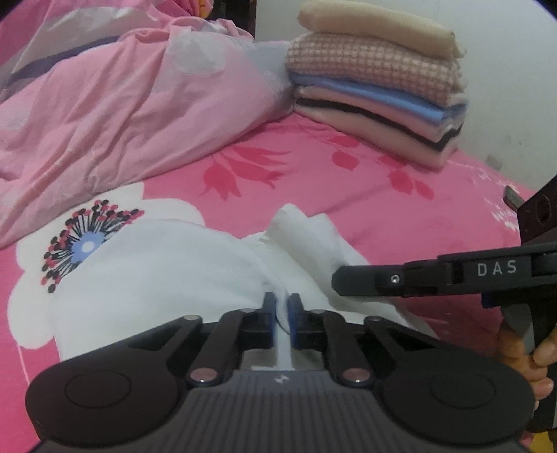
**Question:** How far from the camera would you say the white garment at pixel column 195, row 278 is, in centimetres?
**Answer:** 16.4 centimetres

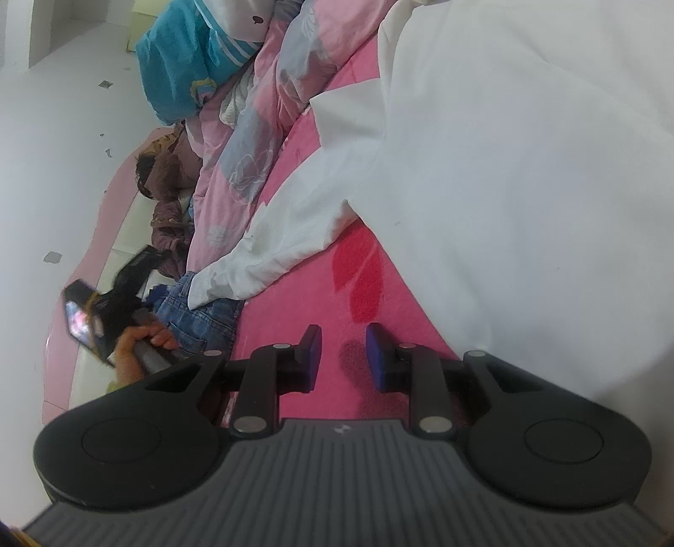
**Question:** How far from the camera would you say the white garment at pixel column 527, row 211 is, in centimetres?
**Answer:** 9.5 centimetres

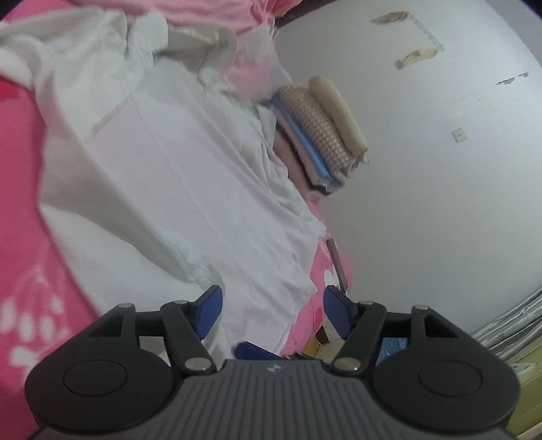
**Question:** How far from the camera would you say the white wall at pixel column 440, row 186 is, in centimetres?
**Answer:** 125.8 centimetres

